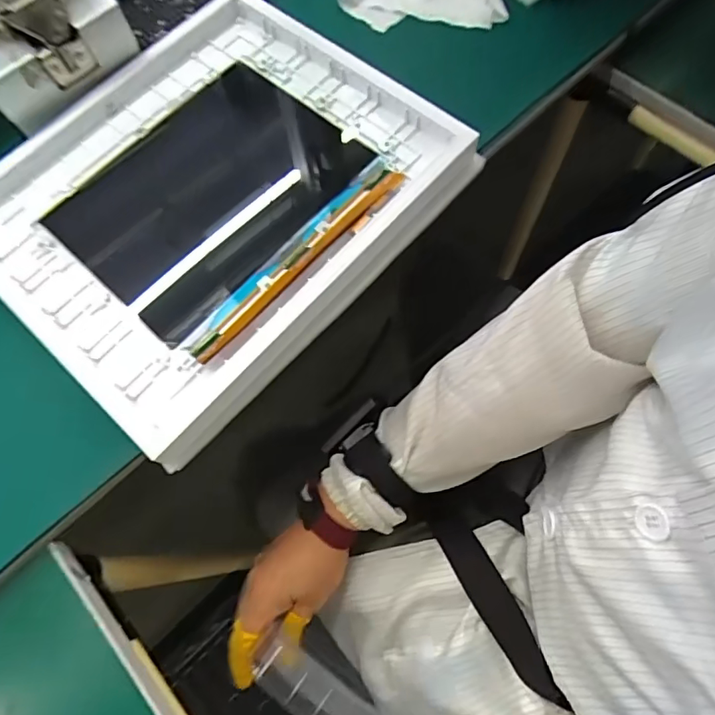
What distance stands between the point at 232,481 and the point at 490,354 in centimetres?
30.5

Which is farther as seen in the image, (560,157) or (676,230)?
(560,157)

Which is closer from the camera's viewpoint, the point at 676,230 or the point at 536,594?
the point at 676,230

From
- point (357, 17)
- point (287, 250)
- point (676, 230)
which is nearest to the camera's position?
point (676, 230)

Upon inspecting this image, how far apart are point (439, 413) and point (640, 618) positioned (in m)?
0.17

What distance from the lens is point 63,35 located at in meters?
0.38

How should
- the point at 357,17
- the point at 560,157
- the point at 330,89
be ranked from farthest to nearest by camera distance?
the point at 560,157 → the point at 357,17 → the point at 330,89

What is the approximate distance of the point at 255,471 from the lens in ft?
1.77

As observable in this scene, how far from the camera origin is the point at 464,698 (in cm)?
41.0

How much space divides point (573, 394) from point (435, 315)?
1.114 feet

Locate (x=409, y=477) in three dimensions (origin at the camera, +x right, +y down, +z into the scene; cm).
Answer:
(4.1, 9.5, 41.3)

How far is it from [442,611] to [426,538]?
59 millimetres

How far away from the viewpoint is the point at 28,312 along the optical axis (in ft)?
1.15

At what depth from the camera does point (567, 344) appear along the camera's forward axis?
339 millimetres

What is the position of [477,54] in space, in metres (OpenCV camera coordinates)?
(0.115, -0.291, 0.480)

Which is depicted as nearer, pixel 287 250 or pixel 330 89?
pixel 287 250

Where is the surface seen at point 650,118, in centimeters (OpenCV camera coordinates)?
(28.2, -23.1, 48.7)

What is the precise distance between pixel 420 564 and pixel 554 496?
0.429 ft

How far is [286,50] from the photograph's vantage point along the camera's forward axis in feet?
1.40

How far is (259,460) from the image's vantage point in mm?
548

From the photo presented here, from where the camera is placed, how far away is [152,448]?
31.7cm

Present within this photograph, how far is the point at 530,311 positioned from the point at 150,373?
0.26 meters

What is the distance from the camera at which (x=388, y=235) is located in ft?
1.20
